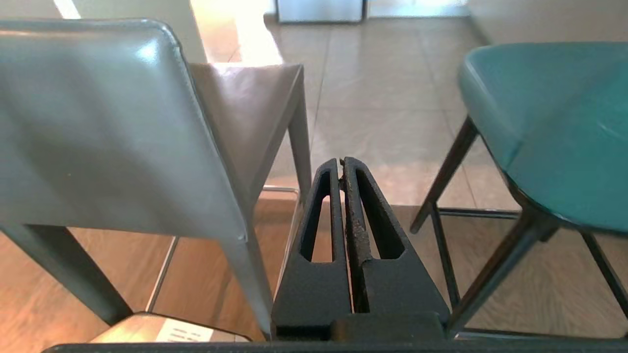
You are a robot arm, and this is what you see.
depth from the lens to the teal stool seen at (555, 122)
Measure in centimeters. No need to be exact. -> Around 34 cm.
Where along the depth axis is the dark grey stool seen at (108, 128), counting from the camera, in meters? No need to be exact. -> 0.28 m, roughly.
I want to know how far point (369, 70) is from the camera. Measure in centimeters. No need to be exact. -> 179 cm from the camera.
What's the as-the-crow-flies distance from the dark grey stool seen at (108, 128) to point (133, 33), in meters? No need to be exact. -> Somewhere around 0.10 m.
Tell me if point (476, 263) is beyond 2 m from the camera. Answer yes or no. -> No
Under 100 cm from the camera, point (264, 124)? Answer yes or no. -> Yes
